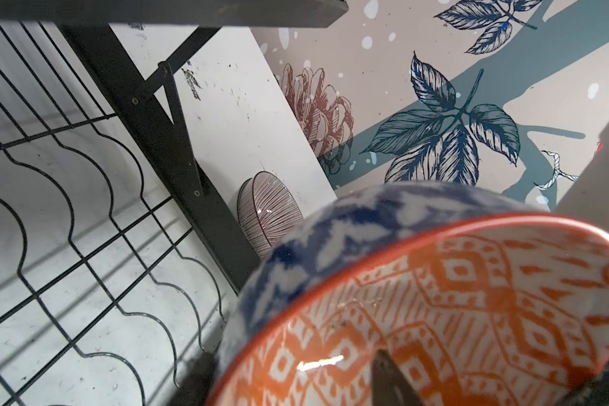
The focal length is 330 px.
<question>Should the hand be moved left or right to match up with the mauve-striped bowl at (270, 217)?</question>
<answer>Left, I think.</answer>
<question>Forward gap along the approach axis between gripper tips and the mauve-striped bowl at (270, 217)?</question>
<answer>29.2 cm along the approach axis.</answer>
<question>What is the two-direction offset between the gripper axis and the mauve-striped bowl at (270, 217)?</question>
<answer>Move the gripper 2.5 cm to the left and 14.2 cm down.</answer>
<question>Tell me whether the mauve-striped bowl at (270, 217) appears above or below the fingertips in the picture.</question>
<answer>In the picture, the mauve-striped bowl at (270, 217) is above the fingertips.</answer>
